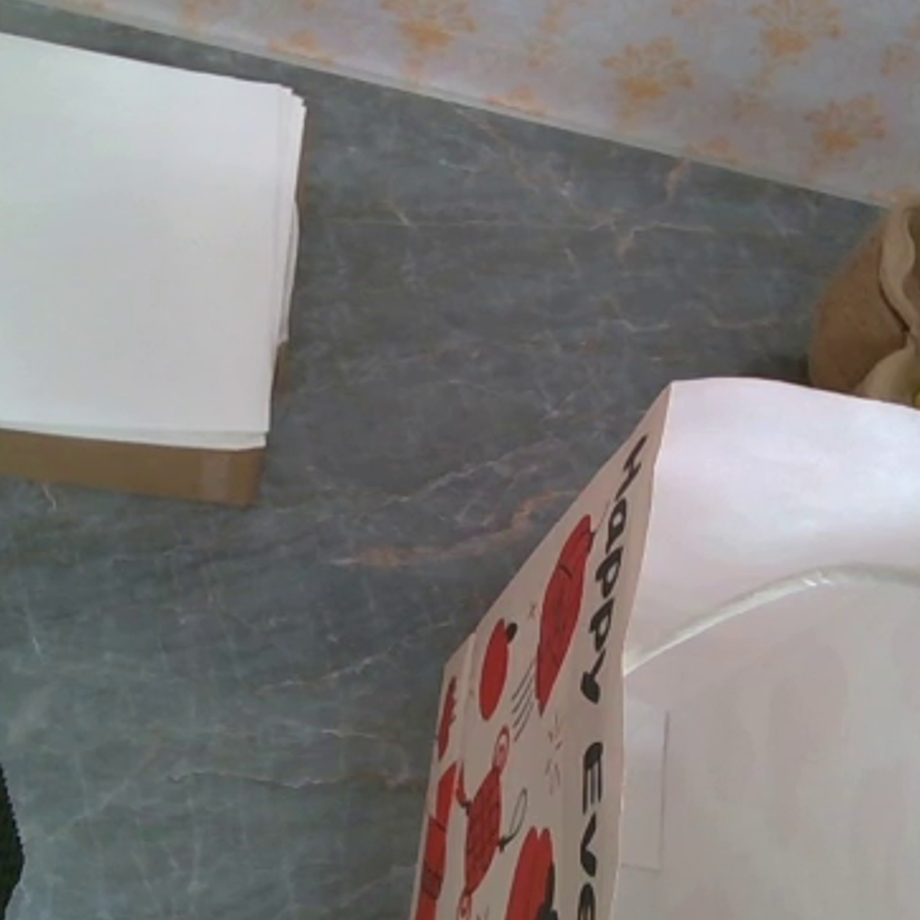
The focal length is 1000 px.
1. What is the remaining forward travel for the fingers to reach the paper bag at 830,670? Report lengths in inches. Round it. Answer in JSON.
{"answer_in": 8}
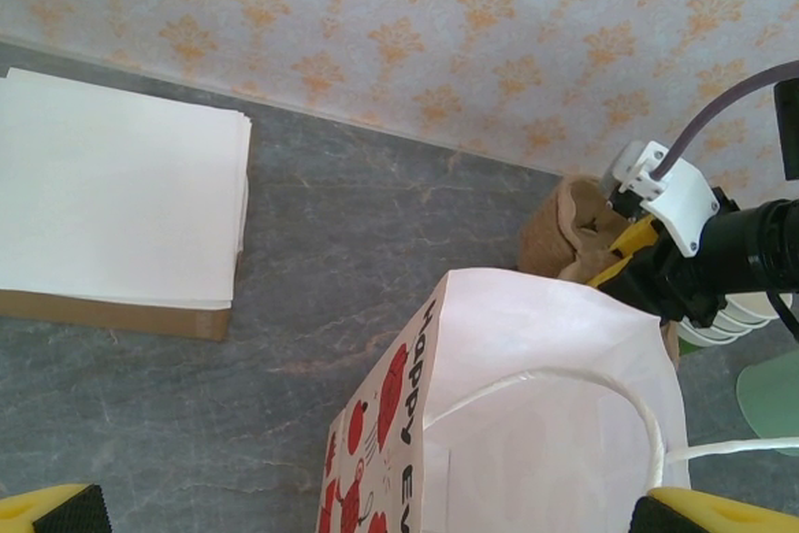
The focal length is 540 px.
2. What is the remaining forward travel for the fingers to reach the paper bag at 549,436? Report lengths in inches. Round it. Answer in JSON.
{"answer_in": 8}
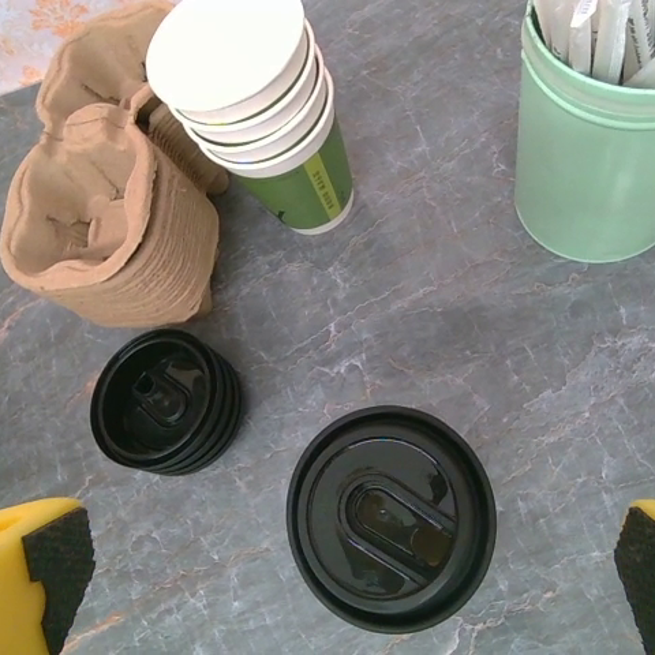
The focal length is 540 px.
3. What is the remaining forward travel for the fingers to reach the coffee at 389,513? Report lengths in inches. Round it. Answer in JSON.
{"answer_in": 4}
